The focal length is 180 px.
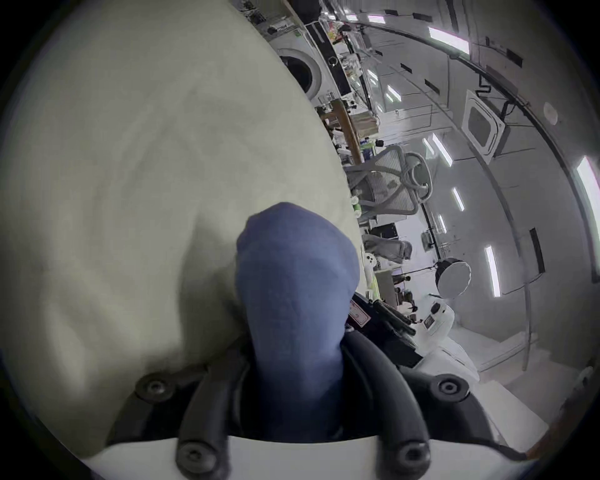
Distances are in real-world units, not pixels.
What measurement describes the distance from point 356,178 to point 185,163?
1.307 m

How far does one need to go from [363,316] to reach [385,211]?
1196 millimetres

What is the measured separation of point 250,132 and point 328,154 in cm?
50.4

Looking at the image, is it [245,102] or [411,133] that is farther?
[411,133]

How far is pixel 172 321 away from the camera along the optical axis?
5.2cm

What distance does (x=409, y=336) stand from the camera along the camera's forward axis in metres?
0.165

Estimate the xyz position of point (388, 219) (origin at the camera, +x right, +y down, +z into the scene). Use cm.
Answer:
(271.5, -64.9, 504.7)

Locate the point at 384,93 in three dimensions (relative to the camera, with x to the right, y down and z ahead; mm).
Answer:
(3436, -6020, 5104)

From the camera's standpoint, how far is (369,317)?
18.8 centimetres

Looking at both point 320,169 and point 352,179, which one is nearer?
point 320,169

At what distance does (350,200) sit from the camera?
2.750ft

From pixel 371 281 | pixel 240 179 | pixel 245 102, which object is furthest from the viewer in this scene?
pixel 371 281

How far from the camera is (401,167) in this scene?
3.308 feet

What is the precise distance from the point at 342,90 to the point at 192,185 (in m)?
1.350

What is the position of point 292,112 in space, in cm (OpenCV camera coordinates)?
(-1.5, -24.7, 28.7)

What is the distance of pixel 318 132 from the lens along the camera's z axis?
552 mm

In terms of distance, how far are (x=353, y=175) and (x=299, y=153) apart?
1.140m

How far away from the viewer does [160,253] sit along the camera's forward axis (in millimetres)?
54

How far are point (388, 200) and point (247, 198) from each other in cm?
125.0

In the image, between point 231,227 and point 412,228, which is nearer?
point 231,227

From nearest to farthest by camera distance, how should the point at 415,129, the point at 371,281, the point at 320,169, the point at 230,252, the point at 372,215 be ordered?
the point at 230,252 < the point at 320,169 < the point at 371,281 < the point at 372,215 < the point at 415,129

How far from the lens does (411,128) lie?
16.109 ft

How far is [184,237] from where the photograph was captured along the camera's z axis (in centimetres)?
6.7
